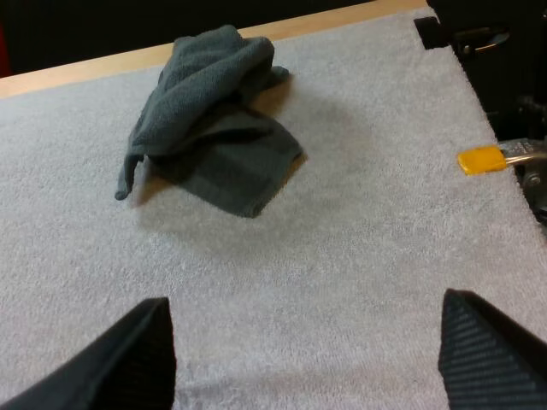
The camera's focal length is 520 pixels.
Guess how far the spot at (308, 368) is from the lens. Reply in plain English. About 12.6 inches from the camera.
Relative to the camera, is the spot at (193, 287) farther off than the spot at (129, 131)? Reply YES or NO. NO
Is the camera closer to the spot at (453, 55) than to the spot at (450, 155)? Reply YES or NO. NO
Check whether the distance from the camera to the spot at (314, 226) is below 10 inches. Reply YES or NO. NO
